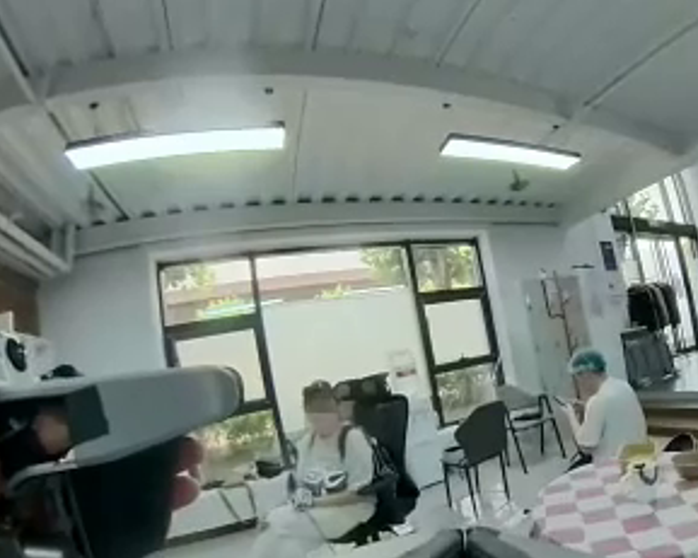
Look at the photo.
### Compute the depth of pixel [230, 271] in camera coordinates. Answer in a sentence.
From where the picture was taken, pixel [230, 271] is about 3.85 m away.

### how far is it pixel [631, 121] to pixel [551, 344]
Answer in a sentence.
A string stretched from pixel [631, 121] to pixel [551, 344] would measure 2.39 m.

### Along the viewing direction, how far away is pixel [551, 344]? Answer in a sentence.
From the lens, pixel [551, 344] is about 3.44 m away.

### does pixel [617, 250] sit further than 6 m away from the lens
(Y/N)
N

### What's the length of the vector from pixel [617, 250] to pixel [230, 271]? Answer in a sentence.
Pixel [617, 250] and pixel [230, 271] are 5.05 m apart.

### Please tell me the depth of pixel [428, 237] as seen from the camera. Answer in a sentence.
Seen from the camera, pixel [428, 237] lies at a depth of 4.22 m.

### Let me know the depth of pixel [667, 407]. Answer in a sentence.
Along the camera's viewing axis, pixel [667, 407] is 2.47 m out.

